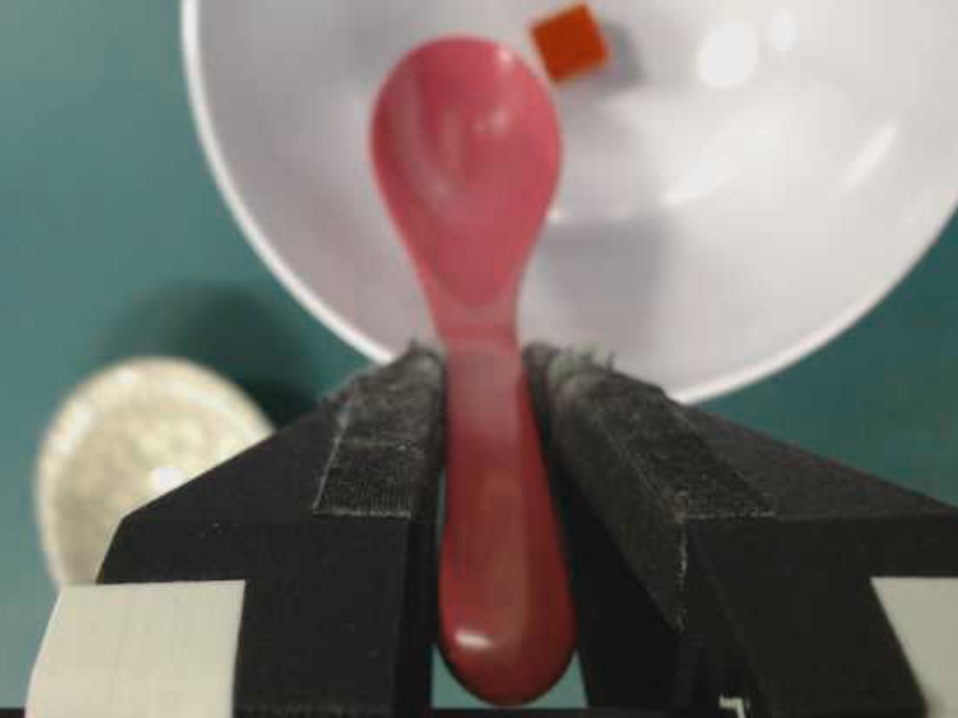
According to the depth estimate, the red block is 10 inches from the camera.
